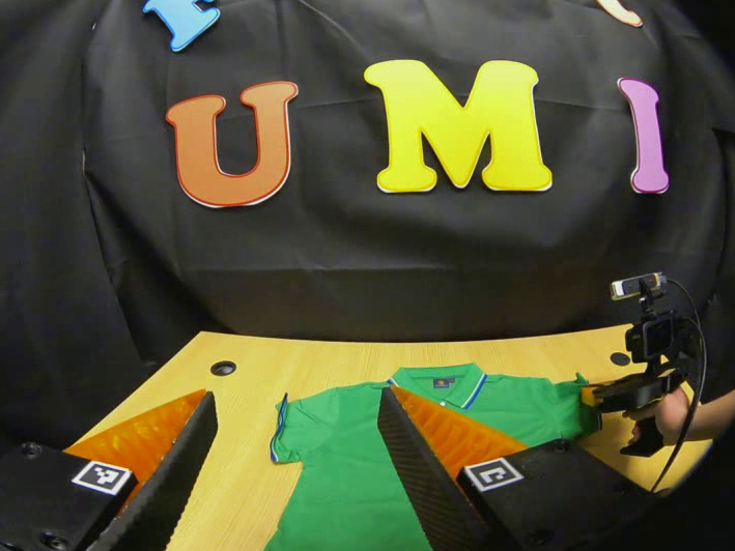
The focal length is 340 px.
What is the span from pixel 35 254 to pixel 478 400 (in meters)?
0.926

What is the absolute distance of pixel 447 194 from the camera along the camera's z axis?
58.0cm

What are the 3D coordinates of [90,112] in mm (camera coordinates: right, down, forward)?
(-652, -461, 500)

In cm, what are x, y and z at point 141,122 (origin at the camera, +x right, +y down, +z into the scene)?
(-49.5, -39.9, 54.6)

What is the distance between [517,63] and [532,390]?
671 mm

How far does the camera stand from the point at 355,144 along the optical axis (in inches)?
22.36

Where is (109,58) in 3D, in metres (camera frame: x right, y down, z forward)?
(-0.612, -0.633, 0.461)

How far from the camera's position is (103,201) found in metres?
0.581

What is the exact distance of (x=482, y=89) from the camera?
0.508 meters

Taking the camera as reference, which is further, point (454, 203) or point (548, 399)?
point (454, 203)

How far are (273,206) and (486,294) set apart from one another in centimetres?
46.5

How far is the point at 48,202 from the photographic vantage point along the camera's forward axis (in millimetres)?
461

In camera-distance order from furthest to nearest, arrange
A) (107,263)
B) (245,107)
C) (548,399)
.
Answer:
(107,263) → (245,107) → (548,399)

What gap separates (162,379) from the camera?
20.04 inches

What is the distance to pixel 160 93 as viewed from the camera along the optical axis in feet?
1.762

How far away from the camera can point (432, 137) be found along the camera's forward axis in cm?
54.9

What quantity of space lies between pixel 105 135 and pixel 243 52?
1.289 feet

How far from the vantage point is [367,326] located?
0.680 metres

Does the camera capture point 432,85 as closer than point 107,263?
Yes

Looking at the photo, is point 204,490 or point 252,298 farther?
point 252,298

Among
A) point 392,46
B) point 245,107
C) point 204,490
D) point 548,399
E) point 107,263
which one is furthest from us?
point 107,263

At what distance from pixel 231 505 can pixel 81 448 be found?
0.319 metres

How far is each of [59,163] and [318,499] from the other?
2.937 feet
